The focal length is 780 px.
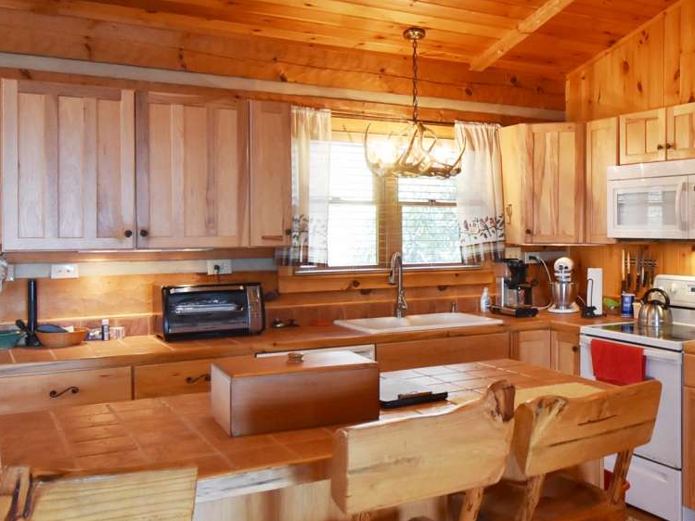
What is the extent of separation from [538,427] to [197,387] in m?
2.26

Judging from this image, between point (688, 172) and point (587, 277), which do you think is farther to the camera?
point (587, 277)

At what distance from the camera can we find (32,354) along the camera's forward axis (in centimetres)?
367

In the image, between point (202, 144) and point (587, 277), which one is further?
point (587, 277)

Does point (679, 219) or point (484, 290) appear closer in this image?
point (679, 219)

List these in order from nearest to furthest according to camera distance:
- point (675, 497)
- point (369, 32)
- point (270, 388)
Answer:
point (270, 388) → point (675, 497) → point (369, 32)

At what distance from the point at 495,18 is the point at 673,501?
277cm

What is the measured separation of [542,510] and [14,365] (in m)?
2.34

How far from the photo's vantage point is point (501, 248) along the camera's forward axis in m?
4.89

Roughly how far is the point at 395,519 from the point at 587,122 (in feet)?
10.8

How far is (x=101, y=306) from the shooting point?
4.15 meters

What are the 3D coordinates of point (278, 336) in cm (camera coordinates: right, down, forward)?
(-31, 38, 411)

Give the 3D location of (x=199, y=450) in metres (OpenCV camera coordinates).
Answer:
(-0.32, 0.44, 1.94)

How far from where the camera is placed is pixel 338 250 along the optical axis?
467 cm

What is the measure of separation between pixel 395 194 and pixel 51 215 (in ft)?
6.22

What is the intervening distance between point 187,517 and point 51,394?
2.26 meters

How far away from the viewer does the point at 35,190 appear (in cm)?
377

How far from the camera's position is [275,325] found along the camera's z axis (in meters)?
4.39

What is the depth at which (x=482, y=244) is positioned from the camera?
191 inches

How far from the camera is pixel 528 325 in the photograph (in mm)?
4436

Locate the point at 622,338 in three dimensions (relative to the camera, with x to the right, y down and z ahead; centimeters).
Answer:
(141, 40, 381)

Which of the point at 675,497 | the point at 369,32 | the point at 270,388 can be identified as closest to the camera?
the point at 270,388

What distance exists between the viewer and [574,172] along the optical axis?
4.67 metres
